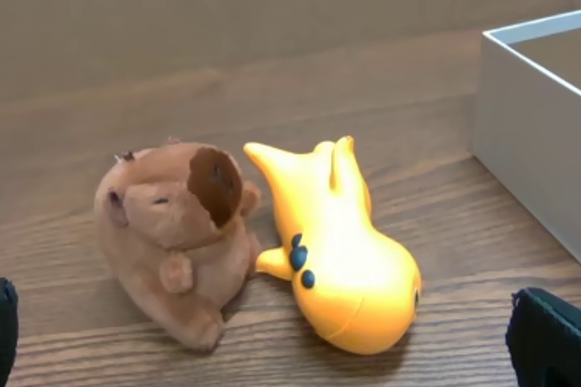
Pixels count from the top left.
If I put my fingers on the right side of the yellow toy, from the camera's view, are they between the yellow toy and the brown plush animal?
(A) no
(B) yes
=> A
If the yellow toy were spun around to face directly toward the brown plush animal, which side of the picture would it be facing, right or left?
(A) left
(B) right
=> A
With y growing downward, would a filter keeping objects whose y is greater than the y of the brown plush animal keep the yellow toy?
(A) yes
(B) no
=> A
